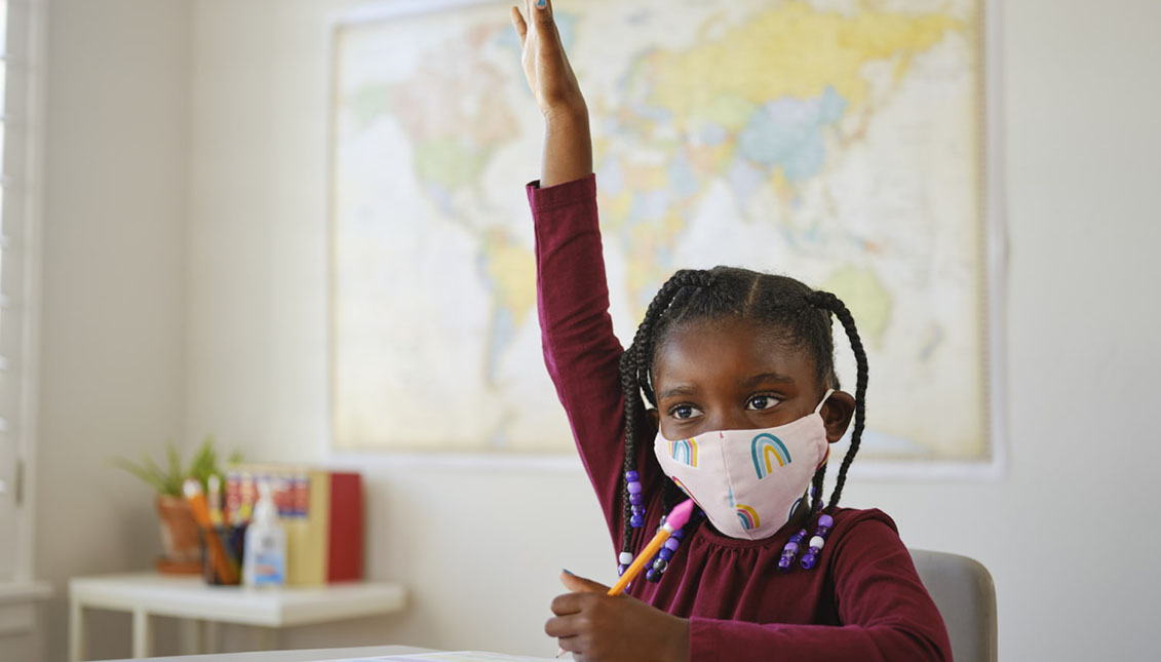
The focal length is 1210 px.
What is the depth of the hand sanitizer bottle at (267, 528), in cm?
265.4
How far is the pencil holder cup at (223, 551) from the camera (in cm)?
267.8
